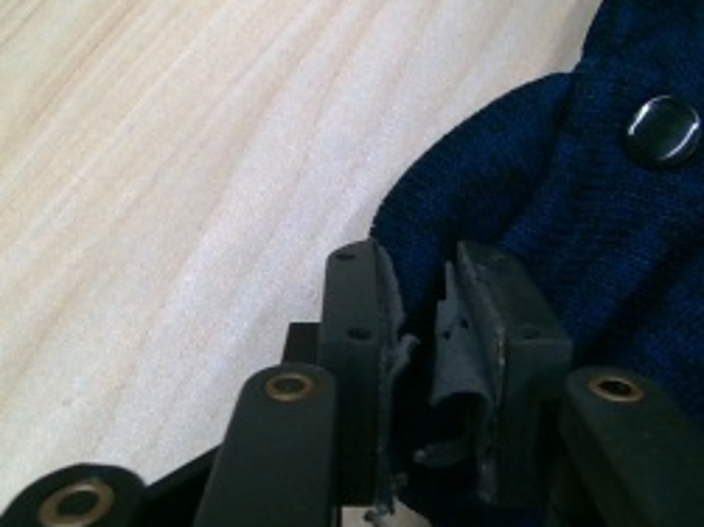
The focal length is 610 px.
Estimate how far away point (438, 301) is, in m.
0.099
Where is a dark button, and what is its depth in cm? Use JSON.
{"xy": [660, 133], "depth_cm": 9.2}
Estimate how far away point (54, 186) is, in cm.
13.8
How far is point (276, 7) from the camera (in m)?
0.146
